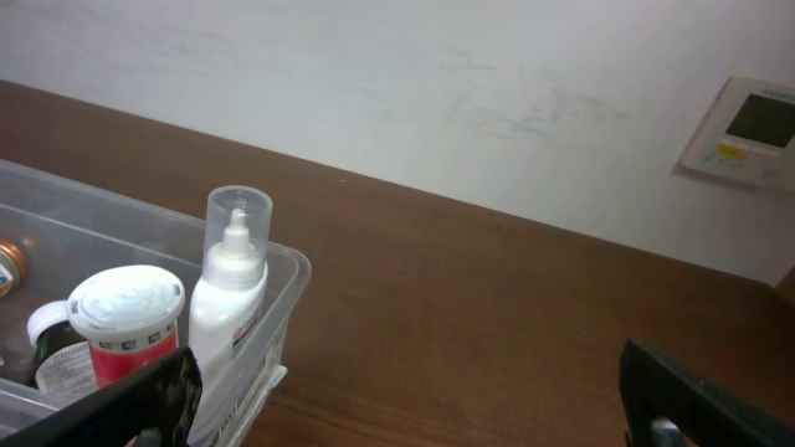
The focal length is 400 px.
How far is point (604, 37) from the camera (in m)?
0.49
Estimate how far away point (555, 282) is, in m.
0.48
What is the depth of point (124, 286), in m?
0.14
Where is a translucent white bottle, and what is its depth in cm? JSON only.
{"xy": [230, 286], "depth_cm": 18.8}
